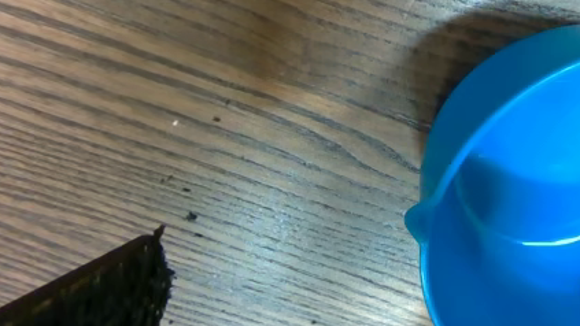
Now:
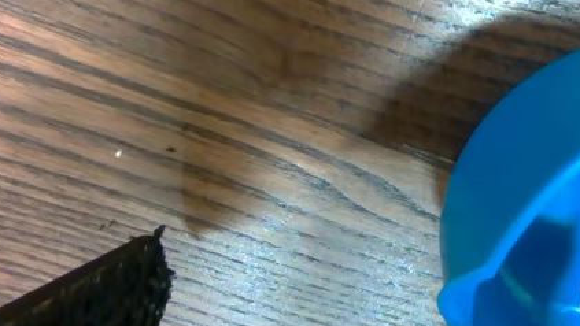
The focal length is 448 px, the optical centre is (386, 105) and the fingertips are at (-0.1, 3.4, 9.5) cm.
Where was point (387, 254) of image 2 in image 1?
[386, 202]
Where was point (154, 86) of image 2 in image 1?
[204, 70]
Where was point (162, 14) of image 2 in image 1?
[210, 14]
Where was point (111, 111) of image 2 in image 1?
[171, 90]
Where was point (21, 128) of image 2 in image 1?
[101, 103]
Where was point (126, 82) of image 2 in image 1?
[183, 67]
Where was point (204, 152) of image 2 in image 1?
[243, 122]
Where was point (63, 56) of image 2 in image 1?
[134, 47]
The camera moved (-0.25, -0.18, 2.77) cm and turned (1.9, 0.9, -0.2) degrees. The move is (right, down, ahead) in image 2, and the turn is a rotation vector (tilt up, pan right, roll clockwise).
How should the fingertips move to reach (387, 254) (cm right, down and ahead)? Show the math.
Same point in image 1: (386, 202)
Lens distortion: small
Corrected for the turn = (386, 202) rotated by (-1.9, -0.9, 0.2) degrees = (379, 218)
Disparity in y = 218 - 254 = -36 px
Pixels from centre = 218 - 105 = 113 px
Depth = (focal length * move down - pixels from centre * move ahead) / disparity = (448 * (-0.18) - 113 * 2.77) / (-36) = (-80.64 - 313.01) / (-36) = -393.65 / (-36) = 10.9 cm
Right of the camera = (x - centre x) * depth / focal length = (387 - 386) * 10.9 / 448 = 0.0 cm
Down from the camera = (y - centre y) * depth / focal length = (254 - 105) * 10.9 / 448 = 3.6 cm
Offset = (right, down, depth) - fingertips = (0.0, 3.6, 10.9) - (-0.1, 3.4, 9.5) = (0.1, 0.2, 1.4) cm
Would the fingertips close on that exact spot? maybe
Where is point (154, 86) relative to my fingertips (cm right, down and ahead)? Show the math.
Same point in image 1: (204, 70)
Lens distortion: small
Corrected for the turn = (204, 70) rotated by (-1.9, -0.9, 0.2) degrees = (196, 84)
Disparity in x = 196 - 154 = 42 px
Pixels from centre = 196 - 386 = -190 px
Depth = (focal length * move right - pixels from centre * move ahead) / disparity = (448 * (-0.25) - (-190) * 2.77) / 42 = (-112 - (-526.3)) / 42 = 414.3 / 42 = 9.9 cm
Right of the camera = (x - centre x) * depth / focal length = (154 - 386) * 9.9 / 448 = -5.1 cm
Down from the camera = (y - centre y) * depth / focal length = (86 - 105) * 9.9 / 448 = -0.4 cm
Offset = (right, down, depth) - fingertips = (-5.1, -0.4, 9.9) - (-0.1, 3.4, 9.5) = (-5.0, -3.8, 0.4) cm
Would the fingertips close on that exact spot? no
